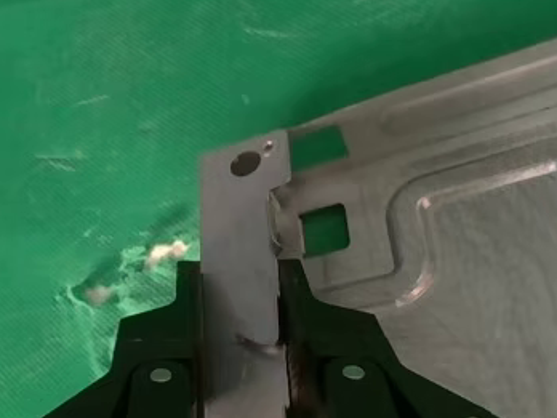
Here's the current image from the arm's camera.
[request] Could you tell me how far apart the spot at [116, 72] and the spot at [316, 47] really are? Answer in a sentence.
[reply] It comes to 2.7 inches.
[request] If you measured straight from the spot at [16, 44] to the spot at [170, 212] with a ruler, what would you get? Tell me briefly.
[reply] Best guess: 3.8 inches.
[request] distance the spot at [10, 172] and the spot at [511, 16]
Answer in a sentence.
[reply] That's roughly 6.6 inches.
